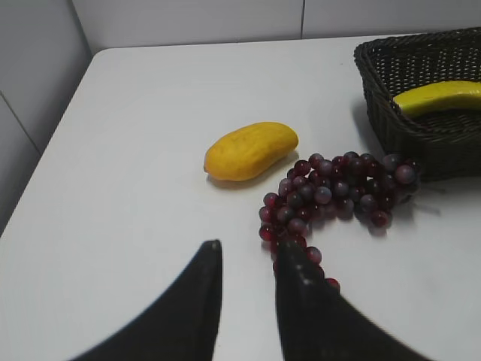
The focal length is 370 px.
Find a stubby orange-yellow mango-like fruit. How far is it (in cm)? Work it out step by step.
Pixel: (249, 150)
Endpoints: (210, 176), (287, 125)
Span in the image = √((287 − 210)² + (176 − 125)²) = 92 px
Actual span ≈ 11.3 cm
Depth = focal length × actual span / span in the image = 370 × 11.3 / 92 = 45.4 cm
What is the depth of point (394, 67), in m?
0.521
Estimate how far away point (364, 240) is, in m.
0.390
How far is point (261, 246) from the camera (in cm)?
38.8
